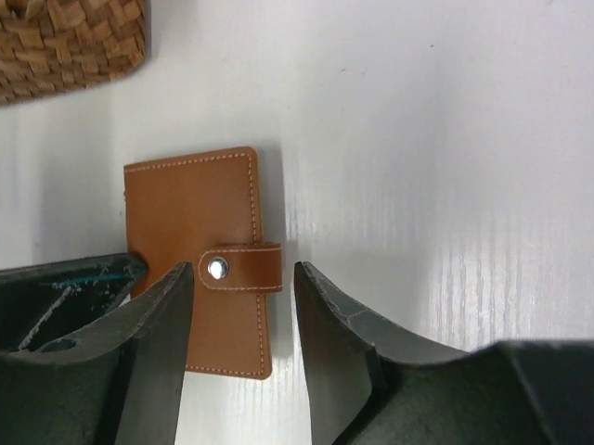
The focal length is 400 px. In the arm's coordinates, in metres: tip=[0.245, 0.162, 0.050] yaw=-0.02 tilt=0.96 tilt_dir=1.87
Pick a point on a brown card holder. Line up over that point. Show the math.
Brown card holder: at (192, 194)
Going straight down, the gripper lands at: (262, 264)
Offset right in the picture ≈ -0.037 m
Offset up in the picture ≈ 0.030 m
Picture right, in the arm's axes = (cos(yaw), sin(yaw)) = (cos(-0.02), sin(-0.02)) = (1.000, -0.020)
Picture up, in the arm's axes = (-sin(yaw), cos(yaw)) = (0.020, 1.000)
Move = offset right · picture right + offset up · picture up = -0.037 · (1.000, -0.020) + 0.030 · (0.020, 1.000) = (-0.036, 0.031) m
Goal = tip + move = (0.245, 0.162) + (-0.036, 0.031) = (0.209, 0.193) m
Length of the move = √((-0.036)² + 0.031²) = 0.048 m
Lined up already (within 0.02 m)? 0.048 ≥ 0.02, so no
